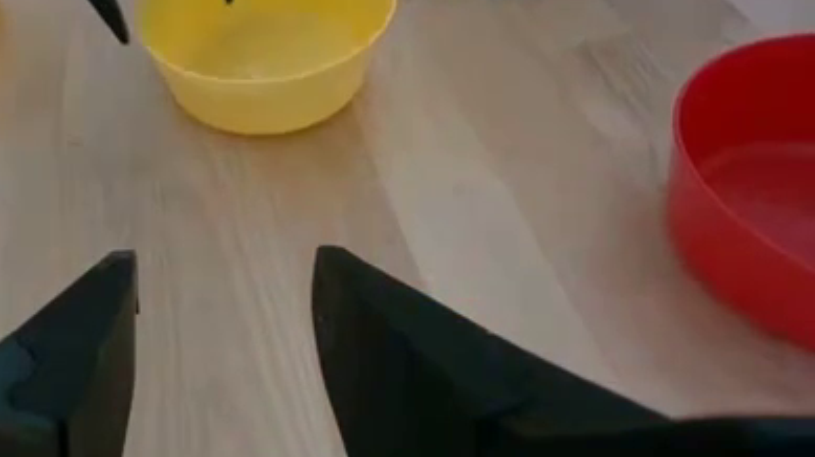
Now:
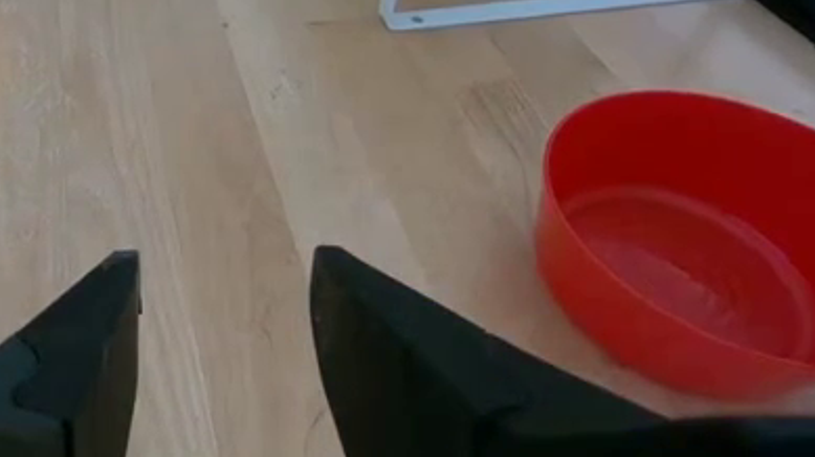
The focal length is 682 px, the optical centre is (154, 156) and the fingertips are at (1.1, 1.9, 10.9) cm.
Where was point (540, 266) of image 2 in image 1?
[671, 234]
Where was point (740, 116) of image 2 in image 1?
out of view
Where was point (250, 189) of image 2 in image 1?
[347, 171]
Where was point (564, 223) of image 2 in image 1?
[702, 186]
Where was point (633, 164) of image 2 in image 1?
[781, 117]
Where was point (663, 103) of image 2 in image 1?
[809, 48]
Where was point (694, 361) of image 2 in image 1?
out of view
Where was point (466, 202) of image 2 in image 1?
[585, 170]
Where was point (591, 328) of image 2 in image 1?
[734, 297]
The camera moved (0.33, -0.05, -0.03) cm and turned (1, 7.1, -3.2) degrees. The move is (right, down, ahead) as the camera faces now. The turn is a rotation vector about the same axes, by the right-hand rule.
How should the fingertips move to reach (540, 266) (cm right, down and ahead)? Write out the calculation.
Match in image 1: (671, 234)
Lens distortion: small
With the camera's turn undone = (671, 234) rotated by (-1, -7.1, 3.2) degrees = (545, 264)
Disparity in x = 545 - 540 = 5 px, too small to triangulate
Depth ≈ 26.4 cm
Right of the camera ≈ 15.1 cm
Down from the camera ≈ 4.3 cm
From the fingertips = (right, down, depth) - fingertips = (15.1, 4.3, 26.4) - (1.1, 1.9, 10.9) = (14.0, 2.4, 15.5) cm
Between the fingers? no
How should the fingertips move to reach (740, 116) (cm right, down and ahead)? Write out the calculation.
Match in image 1: out of view, so can't triangulate
Depth ≈ 26.0 cm
Right of the camera ≈ 22.7 cm
Down from the camera ≈ -1.6 cm
From the fingertips = (right, down, depth) - fingertips = (22.7, -1.6, 26.0) - (1.1, 1.9, 10.9) = (21.6, -3.5, 15.1) cm
Between the fingers? no
